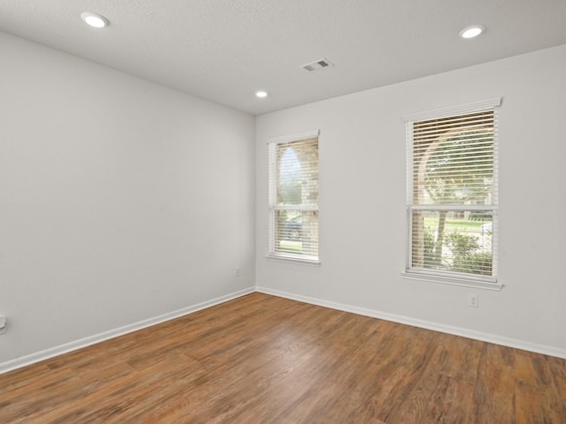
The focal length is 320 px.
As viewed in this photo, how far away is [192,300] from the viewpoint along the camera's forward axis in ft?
13.1

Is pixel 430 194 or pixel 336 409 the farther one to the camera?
pixel 430 194

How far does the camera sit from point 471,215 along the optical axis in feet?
10.7

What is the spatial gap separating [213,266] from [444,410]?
2.99m

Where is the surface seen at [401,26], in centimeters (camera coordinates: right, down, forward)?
(91, -143, 249)

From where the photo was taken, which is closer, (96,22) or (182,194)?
(96,22)

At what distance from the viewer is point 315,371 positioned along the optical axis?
2.54 meters

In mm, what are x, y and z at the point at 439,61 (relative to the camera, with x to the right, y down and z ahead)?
(1485, -1439, 3091)

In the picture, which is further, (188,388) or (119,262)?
(119,262)

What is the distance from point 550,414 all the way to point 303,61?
3.27 m

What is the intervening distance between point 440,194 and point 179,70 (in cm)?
299

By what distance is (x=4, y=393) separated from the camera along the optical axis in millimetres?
2200

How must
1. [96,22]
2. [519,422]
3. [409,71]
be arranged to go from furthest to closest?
[409,71] > [96,22] > [519,422]

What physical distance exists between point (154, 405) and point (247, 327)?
57.2 inches

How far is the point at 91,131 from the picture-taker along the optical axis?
301 centimetres

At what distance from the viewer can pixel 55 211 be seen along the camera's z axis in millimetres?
2770

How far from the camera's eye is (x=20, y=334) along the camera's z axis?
2575 mm

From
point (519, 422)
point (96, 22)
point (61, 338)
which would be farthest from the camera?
point (61, 338)

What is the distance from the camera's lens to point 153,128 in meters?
3.54

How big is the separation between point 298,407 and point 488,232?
8.02 ft

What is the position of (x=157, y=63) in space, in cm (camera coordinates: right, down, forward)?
(-121, -144, 308)

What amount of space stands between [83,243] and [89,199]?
0.42 metres

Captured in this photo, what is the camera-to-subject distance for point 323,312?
396 cm
